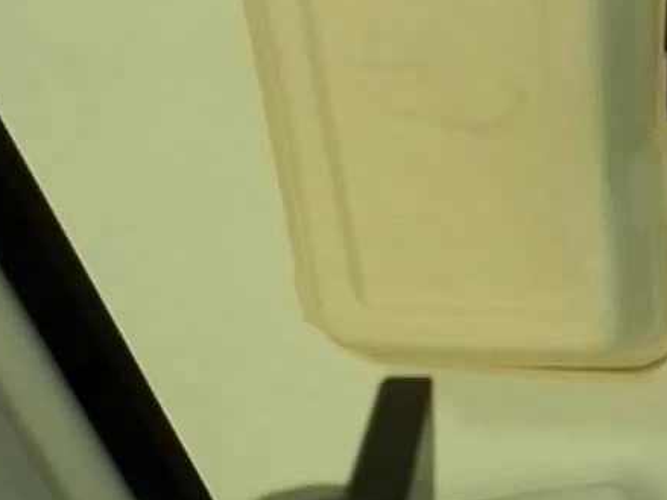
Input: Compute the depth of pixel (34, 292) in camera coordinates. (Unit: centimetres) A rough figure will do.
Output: 58 centimetres.
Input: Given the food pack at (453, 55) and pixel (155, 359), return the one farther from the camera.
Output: Pixel (155, 359).
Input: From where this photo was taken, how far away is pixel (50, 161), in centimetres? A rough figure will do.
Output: 51 centimetres.
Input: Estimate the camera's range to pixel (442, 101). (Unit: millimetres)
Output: 341 millimetres.
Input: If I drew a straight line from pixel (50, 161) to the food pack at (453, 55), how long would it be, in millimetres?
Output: 235 millimetres.
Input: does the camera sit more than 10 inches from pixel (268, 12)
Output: Yes.
